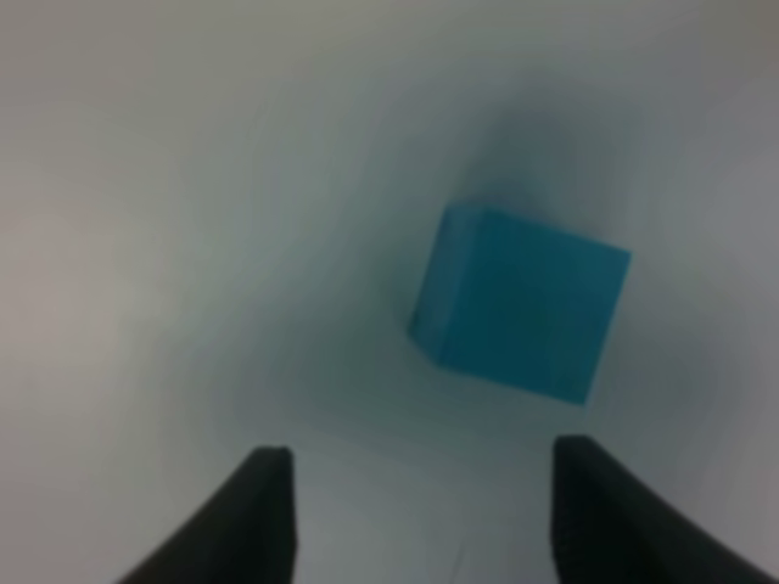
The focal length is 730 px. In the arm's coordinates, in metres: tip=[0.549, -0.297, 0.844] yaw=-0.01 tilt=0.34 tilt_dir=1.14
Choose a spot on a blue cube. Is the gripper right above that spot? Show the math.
Blue cube: at (521, 319)
Where the gripper would land: (355, 376)
Offset right in the image ≈ 0.036 m
Offset up in the image ≈ 0.020 m
Image right, in the arm's axes = (cos(yaw), sin(yaw)) = (cos(-0.01), sin(-0.01)) = (1.000, -0.010)
Image up, in the arm's axes = (-sin(yaw), cos(yaw)) = (0.010, 1.000)
Move = offset right × image right + offset up × image up = 0.036 × (1.000, -0.010) + 0.020 × (0.010, 1.000) = (0.036, 0.020) m
Goal = tip + move = (0.549, -0.297) + (0.036, 0.020) = (0.585, -0.277) m
Length of the move = √(0.036² + 0.020²) = 0.041 m
Lined up (within 0.02 m)? 0.041 ≥ 0.02, so no
